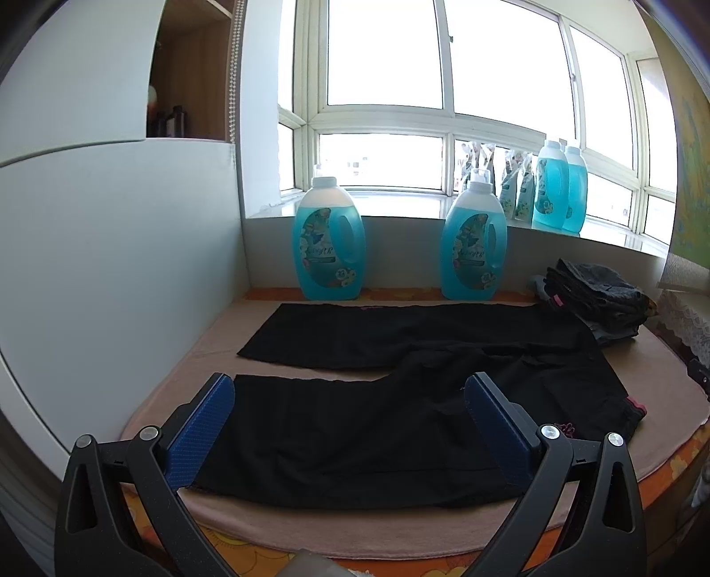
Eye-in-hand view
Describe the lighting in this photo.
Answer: Bright daylight comes in from behind, leaving the window panes overexposed and the foreground fairly dim.
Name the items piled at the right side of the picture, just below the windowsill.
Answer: It is a stack of folded dark clothes.
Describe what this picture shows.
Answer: A two-fingered gripper is held over a pair of black pants laid out on a pinkish-beige cloth by a window, with bottles of blue liquid and a pile of folded dark clothes nearby.
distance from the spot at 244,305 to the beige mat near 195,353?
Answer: Roughly 20.1 cm
